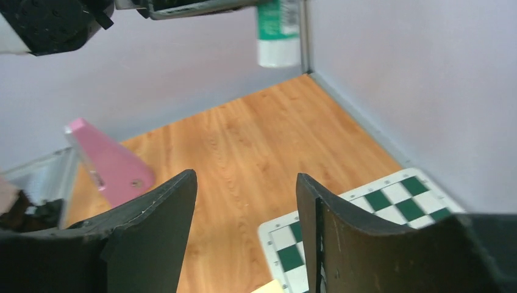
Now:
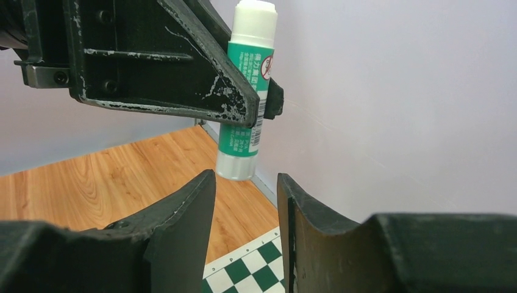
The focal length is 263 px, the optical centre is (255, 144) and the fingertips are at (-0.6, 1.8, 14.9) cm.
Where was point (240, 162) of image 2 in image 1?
[276, 48]
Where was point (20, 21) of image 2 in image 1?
out of view
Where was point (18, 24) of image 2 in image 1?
out of view
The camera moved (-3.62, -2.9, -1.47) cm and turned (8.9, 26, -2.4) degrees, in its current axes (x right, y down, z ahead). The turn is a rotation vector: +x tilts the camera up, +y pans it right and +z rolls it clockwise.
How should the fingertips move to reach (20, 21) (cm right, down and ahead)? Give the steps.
Same point in image 1: out of view, so can't triangulate
Depth by eye ≈ 13.6 cm
Right of the camera ≈ -12.3 cm
Down from the camera ≈ -6.5 cm
Offset = (right, down, depth) - fingertips = (-12.3, -6.5, 13.6) - (-0.6, 1.8, 14.9) = (-11.7, -8.3, -1.3) cm
Would closing now pinch that exact spot? no
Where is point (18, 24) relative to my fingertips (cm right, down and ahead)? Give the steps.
Same point in image 1: out of view, so can't triangulate
Depth by eye ≈ 13.8 cm
Right of the camera ≈ -12.6 cm
Down from the camera ≈ -6.4 cm
Offset = (right, down, depth) - fingertips = (-12.6, -6.4, 13.8) - (-0.6, 1.8, 14.9) = (-12.0, -8.2, -1.1) cm
Would closing now pinch that exact spot? no
